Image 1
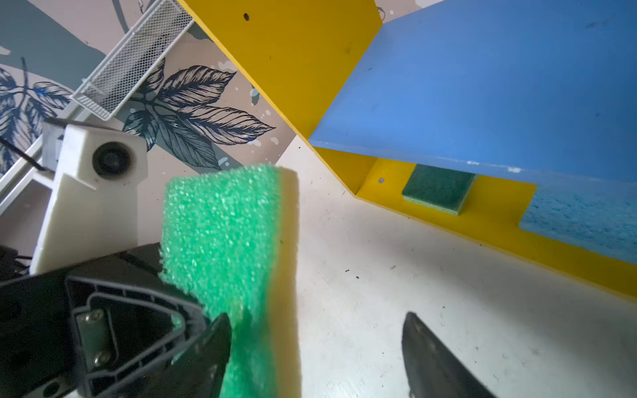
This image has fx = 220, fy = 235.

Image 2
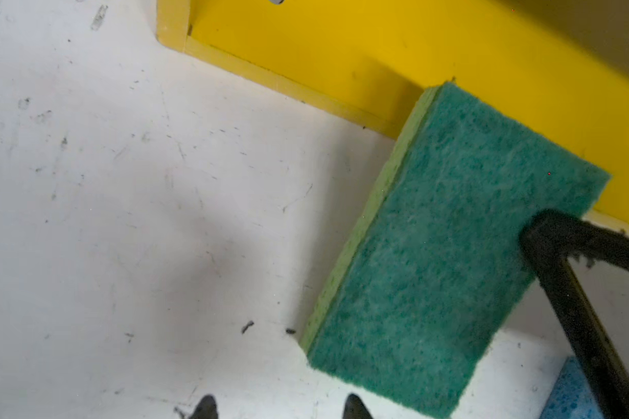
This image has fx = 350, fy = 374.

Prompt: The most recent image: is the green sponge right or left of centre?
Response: Right

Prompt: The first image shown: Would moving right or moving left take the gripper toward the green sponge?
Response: Right

